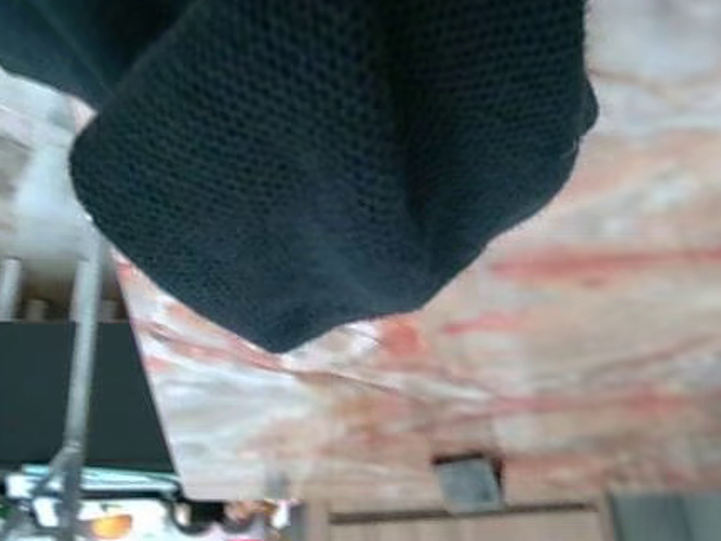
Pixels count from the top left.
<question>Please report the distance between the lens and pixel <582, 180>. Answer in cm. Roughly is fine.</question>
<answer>Roughly 25 centimeters from the viewpoint.</answer>
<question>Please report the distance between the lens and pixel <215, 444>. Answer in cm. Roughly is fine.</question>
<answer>Roughly 60 centimeters from the viewpoint.</answer>
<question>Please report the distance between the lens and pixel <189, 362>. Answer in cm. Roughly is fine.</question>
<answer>Roughly 41 centimeters from the viewpoint.</answer>
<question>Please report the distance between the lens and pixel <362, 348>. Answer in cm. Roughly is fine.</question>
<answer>Roughly 40 centimeters from the viewpoint.</answer>
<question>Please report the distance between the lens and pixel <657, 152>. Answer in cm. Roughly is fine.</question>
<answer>Roughly 24 centimeters from the viewpoint.</answer>
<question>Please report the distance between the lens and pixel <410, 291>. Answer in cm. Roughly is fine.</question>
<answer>Roughly 9 centimeters from the viewpoint.</answer>
